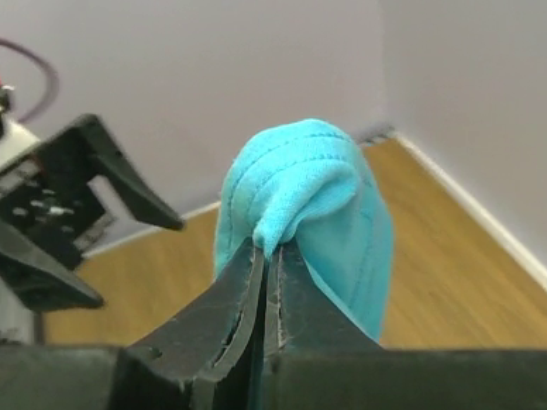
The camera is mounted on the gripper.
The spot at pixel <425, 235> has a depth from the camera of 898 mm.
When the spot at pixel <205, 117> and the spot at pixel <14, 251> are compared by camera distance, the farther is the spot at pixel <205, 117>.
When the spot at pixel <13, 316> and the spot at pixel <277, 168> are compared by camera distance, the farther is the spot at pixel <13, 316>.
Of the two, the spot at pixel <174, 234> and the spot at pixel <291, 185>, the one nearest the camera is the spot at pixel <291, 185>.
